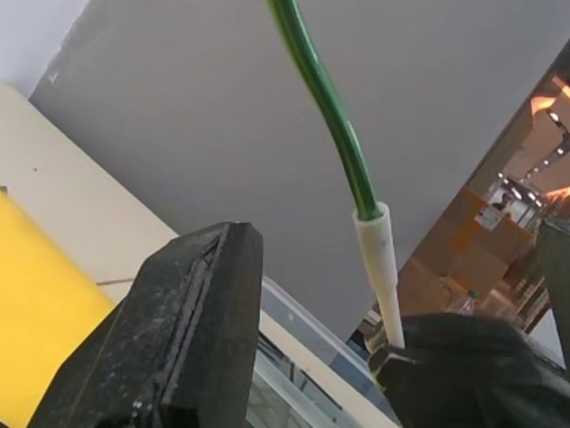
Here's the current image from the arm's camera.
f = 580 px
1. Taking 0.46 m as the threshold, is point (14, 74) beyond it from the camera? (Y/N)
Y
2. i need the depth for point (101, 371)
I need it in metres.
0.062 m
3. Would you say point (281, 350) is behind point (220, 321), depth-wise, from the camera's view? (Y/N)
Y
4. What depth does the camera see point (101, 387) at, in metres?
0.060 m
